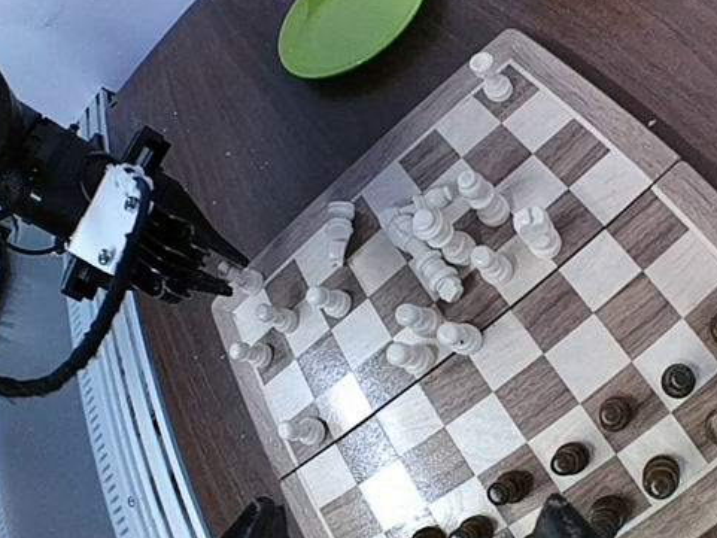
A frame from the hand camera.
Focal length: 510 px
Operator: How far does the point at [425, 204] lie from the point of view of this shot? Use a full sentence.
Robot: From the viewpoint of this photo, the point at [425, 204] is 272 mm away.
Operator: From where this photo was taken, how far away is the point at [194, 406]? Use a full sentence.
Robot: The estimated depth of the point at [194, 406] from the camera is 385 mm.
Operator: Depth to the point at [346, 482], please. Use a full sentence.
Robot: The point at [346, 482] sits 264 mm from the camera.
